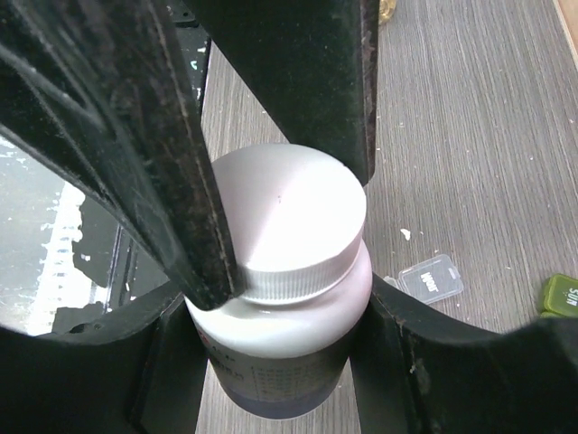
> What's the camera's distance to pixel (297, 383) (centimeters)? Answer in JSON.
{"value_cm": 9.8}
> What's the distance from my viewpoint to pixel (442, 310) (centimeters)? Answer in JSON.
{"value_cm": 27.4}
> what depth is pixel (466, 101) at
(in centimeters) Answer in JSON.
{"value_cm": 33.0}
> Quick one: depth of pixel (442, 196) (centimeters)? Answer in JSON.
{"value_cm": 30.3}
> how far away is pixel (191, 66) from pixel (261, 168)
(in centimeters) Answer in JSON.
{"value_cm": 34.8}
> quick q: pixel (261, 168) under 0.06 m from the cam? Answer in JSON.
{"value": false}
